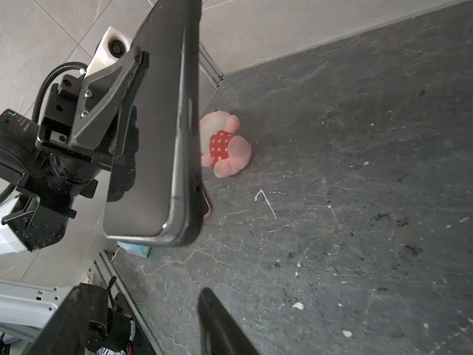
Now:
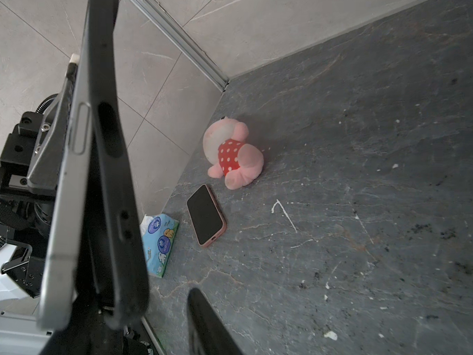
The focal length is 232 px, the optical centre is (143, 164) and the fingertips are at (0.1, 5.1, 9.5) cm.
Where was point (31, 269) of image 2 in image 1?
[36, 218]
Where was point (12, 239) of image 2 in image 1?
[22, 187]
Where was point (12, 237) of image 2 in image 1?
[23, 185]
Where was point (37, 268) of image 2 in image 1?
[43, 217]
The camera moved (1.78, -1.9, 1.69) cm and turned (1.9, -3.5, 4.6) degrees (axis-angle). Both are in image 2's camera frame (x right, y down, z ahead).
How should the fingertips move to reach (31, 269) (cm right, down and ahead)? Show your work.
In image 1: (36, 218)
Lens distortion: small, but non-square pixels can throw off triangulation
Depth by eye ≈ 26.3 cm
Right of the camera ≈ -12.6 cm
Down from the camera ≈ 11.0 cm
From the fingertips = (right, down, depth) - fingertips = (-12.6, 11.0, 26.3) - (0.1, 5.1, 9.5) = (-12.7, 5.9, 16.8) cm
Is that point where the fingertips would close? no
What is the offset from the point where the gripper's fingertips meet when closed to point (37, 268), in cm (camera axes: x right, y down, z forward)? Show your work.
In image 1: (43, 217)
Lens distortion: small, but non-square pixels can throw off triangulation
Depth by eye ≈ 26.1 cm
Right of the camera ≈ -11.9 cm
Down from the camera ≈ 10.8 cm
From the fingertips = (right, down, depth) - fingertips = (-11.9, 10.8, 26.1) - (0.1, 5.1, 9.5) = (-12.0, 5.7, 16.6) cm
Is that point where the fingertips would close? no
